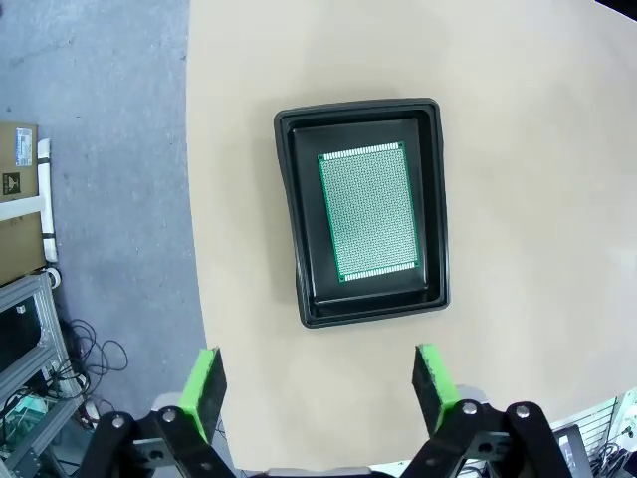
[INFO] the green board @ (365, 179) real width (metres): 0.08
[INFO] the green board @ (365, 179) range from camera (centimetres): 32
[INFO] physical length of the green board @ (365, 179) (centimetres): 12
